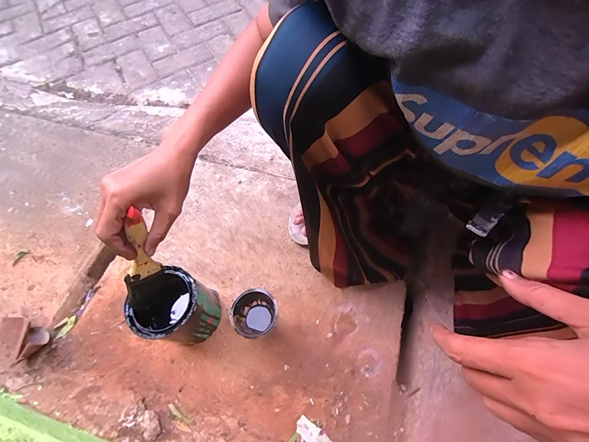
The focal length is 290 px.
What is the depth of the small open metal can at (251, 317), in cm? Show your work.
Edges: (253, 288), (253, 338)
Physical size parallel to the image plane ≈ 8.3 cm
Size in pixels = 338 − 288 = 50 px
Distance from the camera = focal length × physical size / size in pixels = 290 × 8.3 / 50 = 48.1 cm
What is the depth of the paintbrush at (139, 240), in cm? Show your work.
Edges: (133, 206), (136, 281)
Physical size parallel to the image plane ≈ 8.4 cm
Size in pixels = √((136 − 133)² + (281 − 206)²) = 75 px
Distance from the camera = focal length × physical size / size in pixels = 290 × 8.4 / 75 = 32.5 cm
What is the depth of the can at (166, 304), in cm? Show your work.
Edges: (123, 306), (221, 306)
Physical size parallel to the image plane ≈ 16.0 cm
Size in pixels = 221 − 123 = 98 px
Distance from the camera = focal length × physical size / size in pixels = 290 × 16.0 / 98 = 47.3 cm
